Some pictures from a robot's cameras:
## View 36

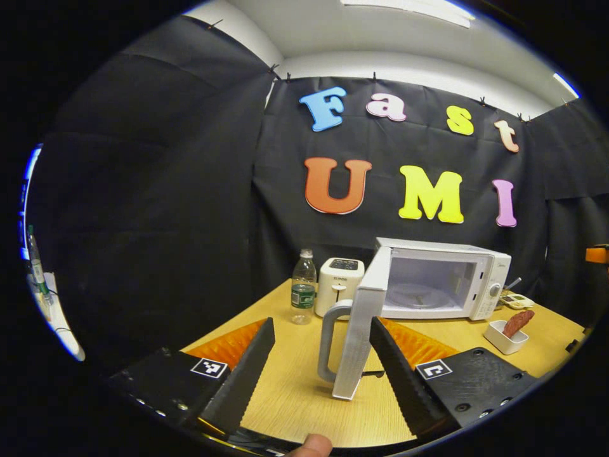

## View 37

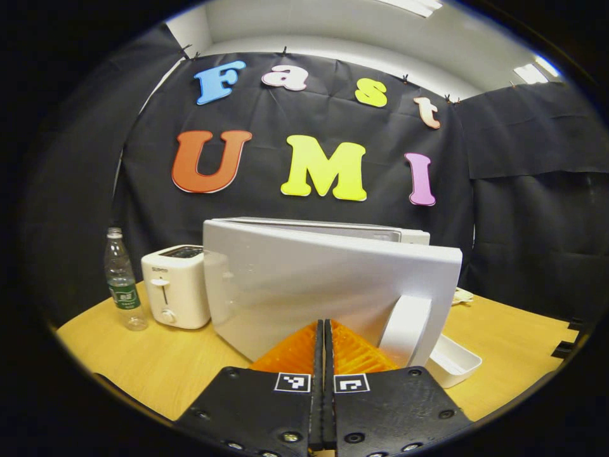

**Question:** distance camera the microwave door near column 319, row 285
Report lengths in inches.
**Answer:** 6.1 inches.

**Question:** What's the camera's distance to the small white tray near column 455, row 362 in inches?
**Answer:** 6.9 inches.

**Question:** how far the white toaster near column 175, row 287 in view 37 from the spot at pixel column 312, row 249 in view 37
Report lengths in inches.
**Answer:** 11.1 inches.

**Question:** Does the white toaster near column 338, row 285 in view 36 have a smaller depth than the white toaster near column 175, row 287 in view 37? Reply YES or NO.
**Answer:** NO.

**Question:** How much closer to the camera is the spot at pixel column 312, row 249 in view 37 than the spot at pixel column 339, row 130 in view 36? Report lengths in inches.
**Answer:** 28.6 inches.

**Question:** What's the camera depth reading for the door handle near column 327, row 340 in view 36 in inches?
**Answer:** 8.4 inches.

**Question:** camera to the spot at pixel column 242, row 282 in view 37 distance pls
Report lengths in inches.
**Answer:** 8.4 inches.

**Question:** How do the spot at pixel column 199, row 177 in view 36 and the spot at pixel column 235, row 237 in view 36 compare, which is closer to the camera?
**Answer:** The spot at pixel column 199, row 177 in view 36.

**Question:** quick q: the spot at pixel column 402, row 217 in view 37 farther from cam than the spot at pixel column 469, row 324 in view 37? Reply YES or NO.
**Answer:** YES.

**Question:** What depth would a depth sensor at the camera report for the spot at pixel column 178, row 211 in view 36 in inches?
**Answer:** 24.5 inches.

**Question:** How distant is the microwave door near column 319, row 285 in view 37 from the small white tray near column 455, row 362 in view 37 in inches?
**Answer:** 10.9 inches.

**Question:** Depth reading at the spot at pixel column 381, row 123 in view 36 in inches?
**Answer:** 33.2 inches.

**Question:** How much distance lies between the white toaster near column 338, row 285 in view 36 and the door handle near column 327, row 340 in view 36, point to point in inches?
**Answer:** 10.5 inches.

